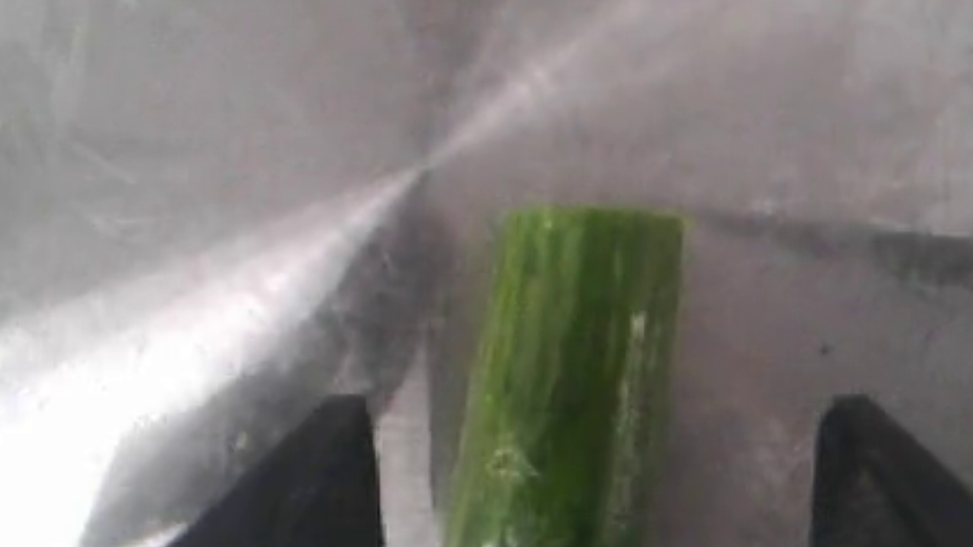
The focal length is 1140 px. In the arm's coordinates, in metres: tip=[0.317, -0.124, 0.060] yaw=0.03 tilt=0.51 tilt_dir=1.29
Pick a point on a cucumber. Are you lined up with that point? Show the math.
Cucumber: at (571, 378)
Spot straight below the gripper: (570, 455)
Offset right in the picture ≈ 0.000 m
Offset up in the picture ≈ 0.009 m
Picture right, in the arm's axes = (cos(yaw), sin(yaw)) = (cos(0.03), sin(0.03)) = (1.000, 0.030)
Picture up, in the arm's axes = (-sin(yaw), cos(yaw)) = (-0.030, 1.000)
Move = offset right × picture right + offset up × picture up = 0.000 × (1.000, 0.030) + 0.009 × (-0.030, 1.000) = (0.000, 0.009) m
New position = tip + move = (0.317, -0.124) + (0.000, 0.009) = (0.317, -0.115) m
Length of the move = √(0.000² + 0.009²) = 0.009 m
Lined up (within 0.02 m)? 0.009 < 0.02, so yes
